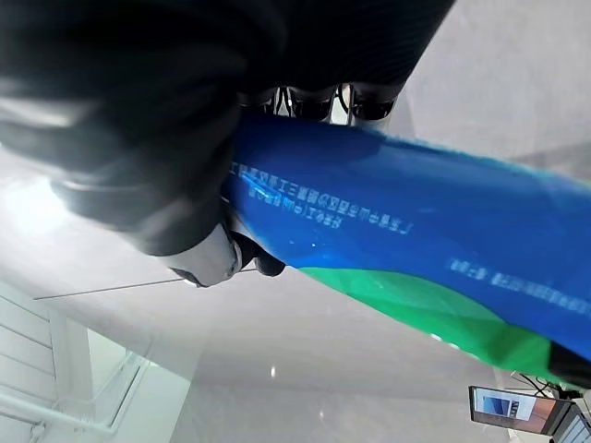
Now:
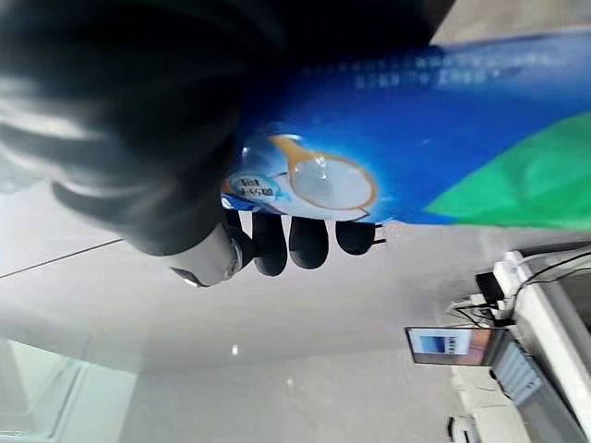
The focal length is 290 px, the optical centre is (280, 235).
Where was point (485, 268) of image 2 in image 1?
hidden
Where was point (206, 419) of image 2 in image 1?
[251, 436]
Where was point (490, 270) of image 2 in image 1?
hidden
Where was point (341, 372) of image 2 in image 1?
[388, 415]
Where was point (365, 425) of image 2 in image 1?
out of view
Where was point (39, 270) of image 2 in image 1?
[148, 283]
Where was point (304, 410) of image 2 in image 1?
out of view
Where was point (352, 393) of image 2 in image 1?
[398, 439]
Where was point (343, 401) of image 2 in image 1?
out of view
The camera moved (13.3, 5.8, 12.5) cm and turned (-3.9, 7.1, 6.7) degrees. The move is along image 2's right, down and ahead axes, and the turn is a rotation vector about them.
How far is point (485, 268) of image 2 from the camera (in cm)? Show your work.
Same point in image 1: hidden, so can't triangulate
Depth by eye ≈ 77.0 cm
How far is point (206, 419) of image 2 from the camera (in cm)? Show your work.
Same point in image 1: (251, 436)
Lens distortion: small
With the camera's turn undone = (251, 436) rotated by (3.9, -7.1, -6.7) degrees = (238, 415)
Shift in x = 238 − 206 = 32 px
Pixels from centre = 238 − 280 = -42 px
Depth = (focal length × move right − pixels from centre × move ahead) / shift = (290 × 13.3 − (-42) × 12.5) / 32 = (3857 − (-525)) / 32 = 4382 / 32 = 136.9 cm
